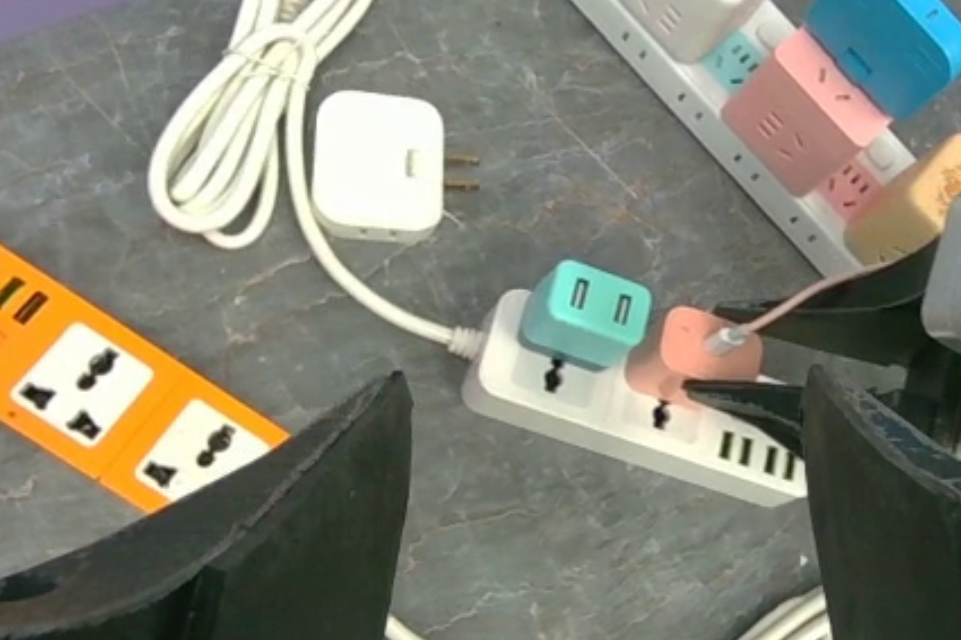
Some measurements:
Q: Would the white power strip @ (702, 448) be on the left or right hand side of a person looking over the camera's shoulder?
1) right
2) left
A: 1
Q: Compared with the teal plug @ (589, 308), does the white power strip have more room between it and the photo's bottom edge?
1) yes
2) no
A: 2
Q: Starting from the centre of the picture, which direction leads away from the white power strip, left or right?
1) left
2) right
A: 1
